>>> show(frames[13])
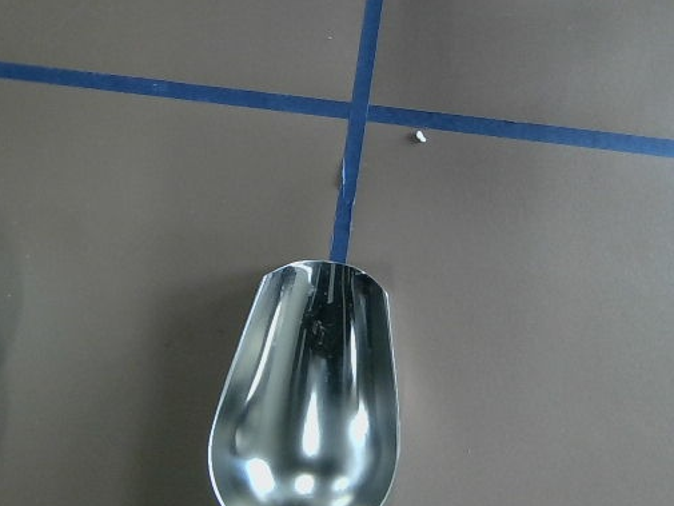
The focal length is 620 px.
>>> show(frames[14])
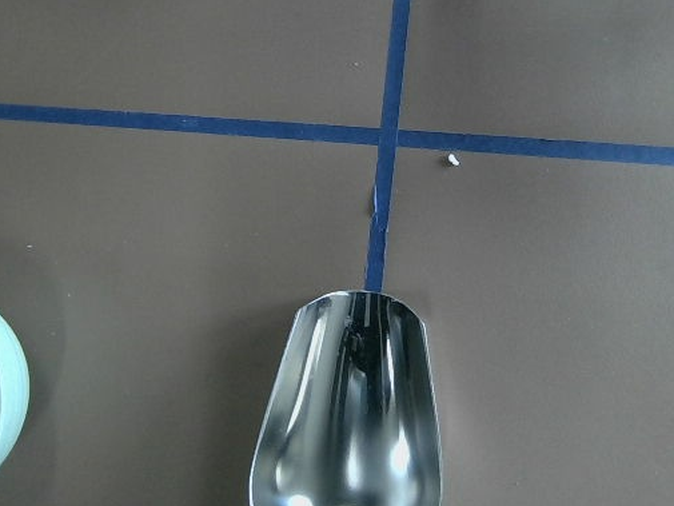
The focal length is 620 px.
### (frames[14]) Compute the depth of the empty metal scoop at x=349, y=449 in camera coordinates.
331 mm

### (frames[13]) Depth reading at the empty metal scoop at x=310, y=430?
337 mm

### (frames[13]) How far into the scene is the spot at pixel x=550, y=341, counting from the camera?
350 mm

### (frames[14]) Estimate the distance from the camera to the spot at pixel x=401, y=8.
355 mm

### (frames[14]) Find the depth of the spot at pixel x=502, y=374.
342 mm

